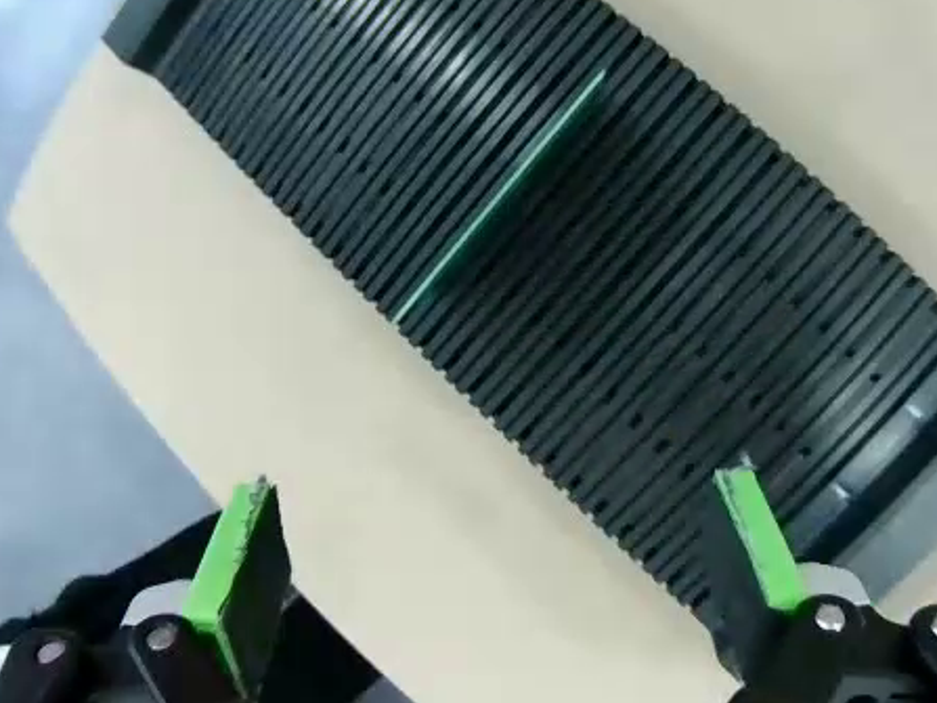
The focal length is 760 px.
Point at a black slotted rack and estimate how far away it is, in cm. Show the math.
Position in the image: (676, 311)
Edges: (431, 360), (694, 78)
Size in the image = sqrt((694 - 431)^2 + (360 - 78)^2) = 386 px
Physical size ≈ 17.5 cm
Distance = focal length * physical size / size in the image = 760 * 17.5 / 386 = 34.5 cm
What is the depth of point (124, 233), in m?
0.425
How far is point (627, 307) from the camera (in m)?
0.324
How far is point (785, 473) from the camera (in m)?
0.303
